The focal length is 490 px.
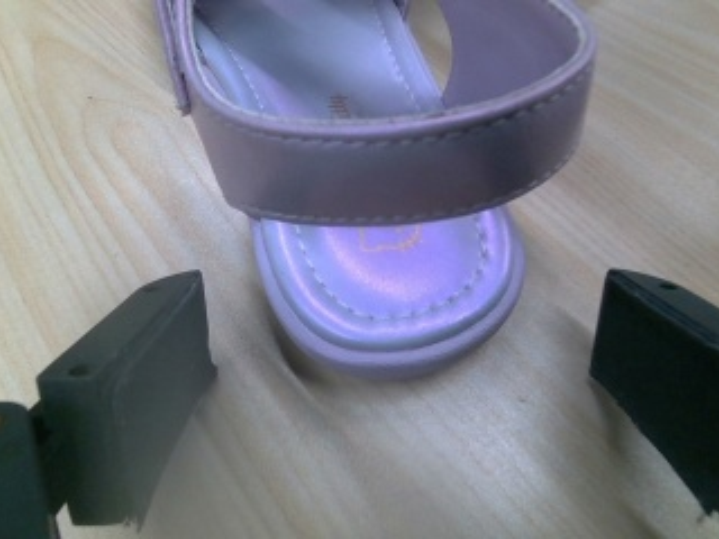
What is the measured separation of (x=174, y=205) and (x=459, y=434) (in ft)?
0.282

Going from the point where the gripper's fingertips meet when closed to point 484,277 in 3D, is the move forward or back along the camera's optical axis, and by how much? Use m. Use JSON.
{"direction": "back", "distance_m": 0.018}

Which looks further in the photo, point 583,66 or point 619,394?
point 619,394

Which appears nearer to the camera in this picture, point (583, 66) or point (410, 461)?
point (583, 66)

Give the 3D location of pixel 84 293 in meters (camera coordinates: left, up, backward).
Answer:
(0.062, -0.005, -0.110)

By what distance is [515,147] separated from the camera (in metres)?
0.061

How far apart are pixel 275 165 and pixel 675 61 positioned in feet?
0.472

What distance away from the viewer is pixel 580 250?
4.53 inches

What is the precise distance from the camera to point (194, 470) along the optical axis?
0.092m

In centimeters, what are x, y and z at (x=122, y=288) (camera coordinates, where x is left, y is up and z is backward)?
(5.4, -0.4, -11.1)

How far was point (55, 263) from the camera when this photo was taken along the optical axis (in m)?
0.114

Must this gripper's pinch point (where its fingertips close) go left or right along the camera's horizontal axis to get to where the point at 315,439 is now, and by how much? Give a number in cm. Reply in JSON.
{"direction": "left", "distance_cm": 1.7}

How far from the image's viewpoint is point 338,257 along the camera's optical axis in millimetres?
98

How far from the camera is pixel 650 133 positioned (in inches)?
5.23

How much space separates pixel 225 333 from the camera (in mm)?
105

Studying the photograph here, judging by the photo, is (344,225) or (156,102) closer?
(344,225)

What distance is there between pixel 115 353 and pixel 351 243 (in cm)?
4.9

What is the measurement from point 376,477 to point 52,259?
0.293ft

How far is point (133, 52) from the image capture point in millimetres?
151

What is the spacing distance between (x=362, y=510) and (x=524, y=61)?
0.277ft

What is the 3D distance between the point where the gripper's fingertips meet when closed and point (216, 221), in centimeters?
4.8

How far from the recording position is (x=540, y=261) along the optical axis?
114mm

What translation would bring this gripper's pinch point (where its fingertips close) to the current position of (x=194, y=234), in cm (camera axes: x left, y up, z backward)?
(4.9, 1.5, -0.6)

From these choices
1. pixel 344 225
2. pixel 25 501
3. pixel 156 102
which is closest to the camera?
pixel 25 501

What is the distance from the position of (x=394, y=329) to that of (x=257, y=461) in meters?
0.037

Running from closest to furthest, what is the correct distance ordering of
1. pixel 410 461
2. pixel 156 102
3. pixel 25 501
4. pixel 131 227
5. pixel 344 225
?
pixel 25 501 → pixel 344 225 → pixel 410 461 → pixel 131 227 → pixel 156 102

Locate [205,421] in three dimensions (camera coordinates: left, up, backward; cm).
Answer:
(3.0, -3.0, -9.6)
